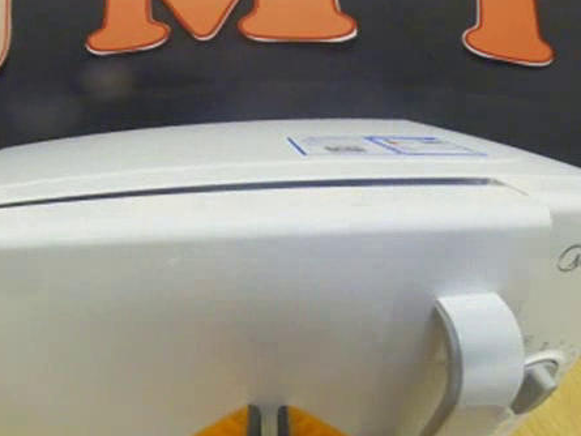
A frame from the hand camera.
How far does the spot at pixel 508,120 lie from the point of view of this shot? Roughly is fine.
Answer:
619 mm.
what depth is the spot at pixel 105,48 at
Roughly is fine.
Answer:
563 mm.
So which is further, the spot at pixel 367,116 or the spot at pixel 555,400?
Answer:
The spot at pixel 367,116.
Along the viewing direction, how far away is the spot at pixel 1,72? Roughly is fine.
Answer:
562 mm.
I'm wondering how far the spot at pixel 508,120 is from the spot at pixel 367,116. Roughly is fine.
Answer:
240 mm.
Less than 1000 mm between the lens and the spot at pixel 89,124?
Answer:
Yes.
